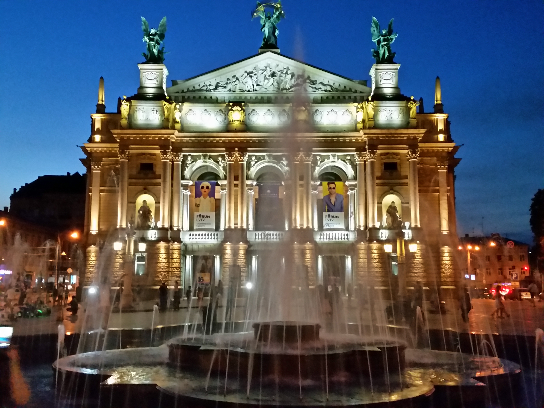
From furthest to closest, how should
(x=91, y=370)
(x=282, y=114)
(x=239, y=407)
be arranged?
(x=282, y=114) > (x=91, y=370) > (x=239, y=407)

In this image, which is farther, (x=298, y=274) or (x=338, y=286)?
(x=338, y=286)

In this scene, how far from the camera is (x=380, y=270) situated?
46594 mm

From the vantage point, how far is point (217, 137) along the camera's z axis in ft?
163

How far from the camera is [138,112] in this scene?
49625mm

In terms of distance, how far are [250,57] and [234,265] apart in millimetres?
19048

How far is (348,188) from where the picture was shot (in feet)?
166

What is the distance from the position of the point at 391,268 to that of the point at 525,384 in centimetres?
3406

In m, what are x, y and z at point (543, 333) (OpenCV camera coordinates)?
(10.37, 4.96, 20.73)

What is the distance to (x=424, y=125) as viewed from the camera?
2053 inches

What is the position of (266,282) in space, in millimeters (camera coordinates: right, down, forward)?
(-386, 5442, 37875)

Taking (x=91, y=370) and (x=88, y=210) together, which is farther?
(x=88, y=210)

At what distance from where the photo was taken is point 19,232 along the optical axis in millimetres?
71062

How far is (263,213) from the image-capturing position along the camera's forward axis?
2046 inches

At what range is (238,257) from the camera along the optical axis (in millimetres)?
47531

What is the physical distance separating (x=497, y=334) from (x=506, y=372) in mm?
9035

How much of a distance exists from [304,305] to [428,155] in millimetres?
36412

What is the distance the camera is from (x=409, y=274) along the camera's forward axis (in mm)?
45688

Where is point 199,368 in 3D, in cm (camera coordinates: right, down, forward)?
(-179, 403, 1333)

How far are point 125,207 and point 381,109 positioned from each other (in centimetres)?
2491

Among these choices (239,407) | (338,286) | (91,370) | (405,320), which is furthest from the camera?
(338,286)

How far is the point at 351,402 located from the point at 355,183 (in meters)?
40.8

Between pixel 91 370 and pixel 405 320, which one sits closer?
pixel 91 370
